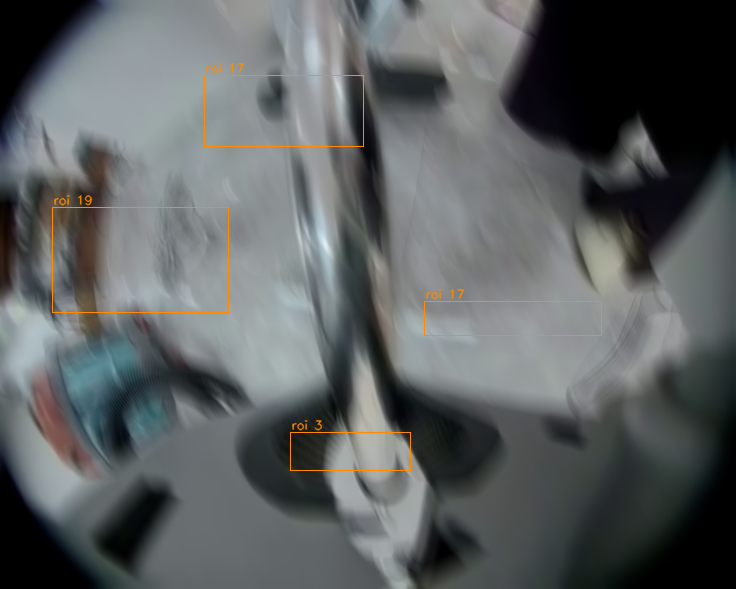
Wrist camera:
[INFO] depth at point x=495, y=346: 7.8 inches.
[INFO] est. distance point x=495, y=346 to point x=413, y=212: 8.1 inches.
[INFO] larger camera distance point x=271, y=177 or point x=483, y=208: Point x=271, y=177.
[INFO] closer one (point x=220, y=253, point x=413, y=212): Point x=413, y=212.
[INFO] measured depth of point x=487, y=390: 8.2 inches.
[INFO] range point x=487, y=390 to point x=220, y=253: 18.9 inches.
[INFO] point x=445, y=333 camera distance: 8.2 inches.
